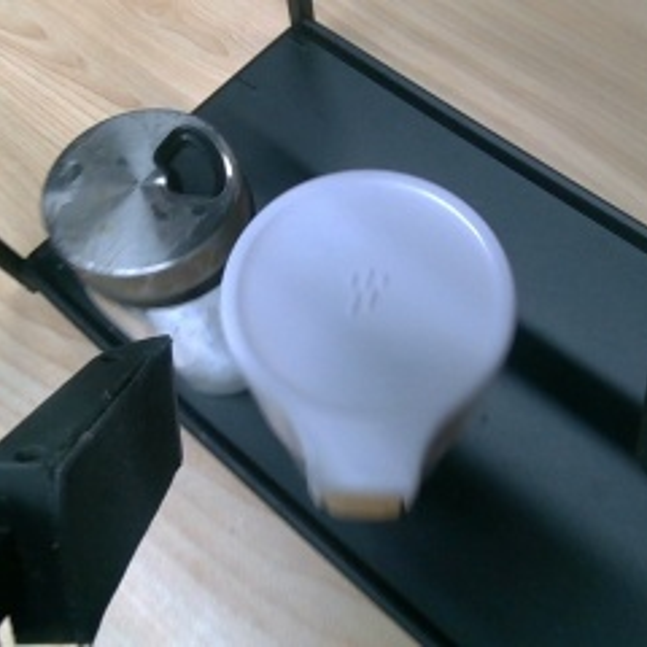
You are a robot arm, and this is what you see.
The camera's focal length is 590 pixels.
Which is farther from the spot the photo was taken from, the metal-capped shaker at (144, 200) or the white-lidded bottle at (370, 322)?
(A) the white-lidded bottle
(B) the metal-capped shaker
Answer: B
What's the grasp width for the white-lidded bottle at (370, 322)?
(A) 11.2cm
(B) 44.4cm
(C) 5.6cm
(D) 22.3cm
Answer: C
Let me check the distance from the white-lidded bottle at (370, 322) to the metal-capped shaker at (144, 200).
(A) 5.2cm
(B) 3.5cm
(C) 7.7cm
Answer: C
